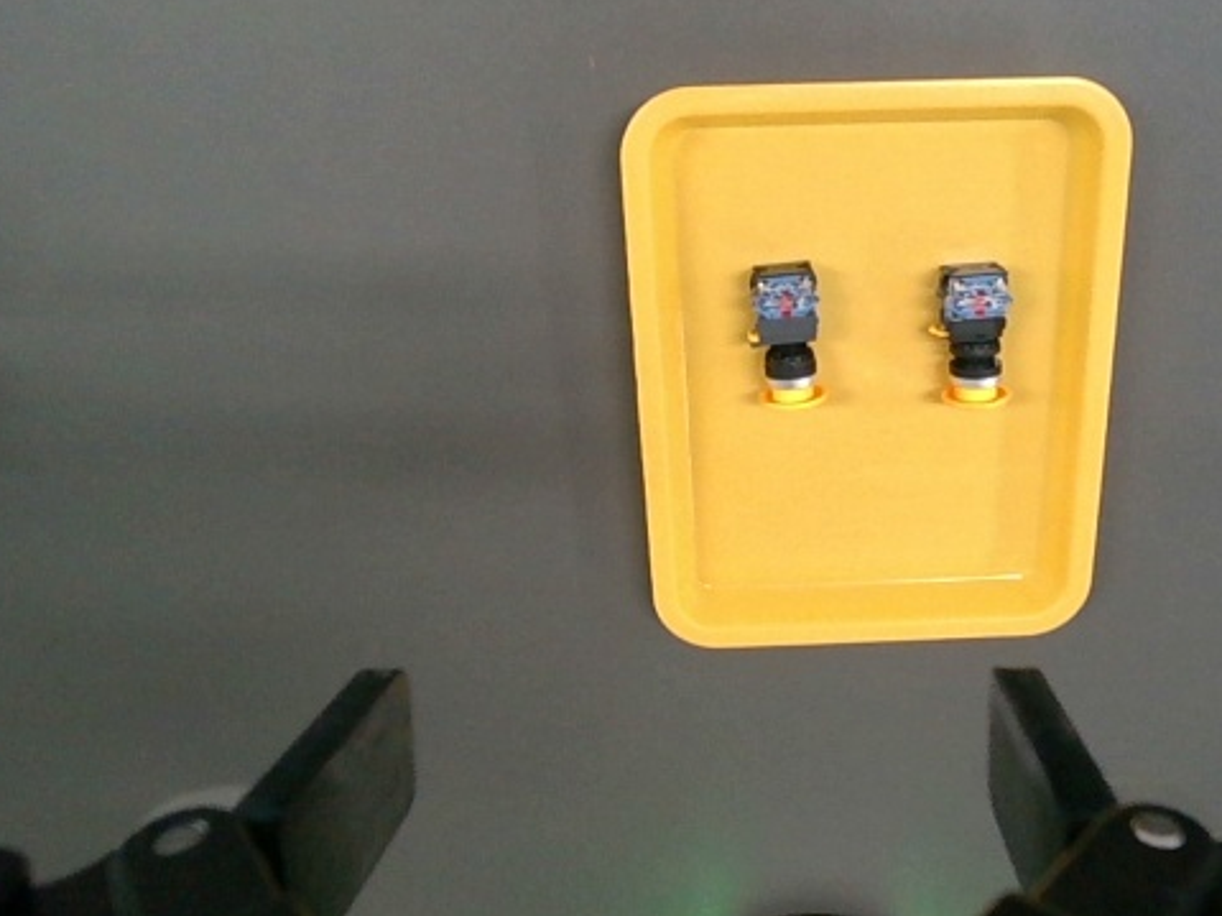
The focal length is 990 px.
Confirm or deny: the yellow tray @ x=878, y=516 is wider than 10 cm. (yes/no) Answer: Yes.
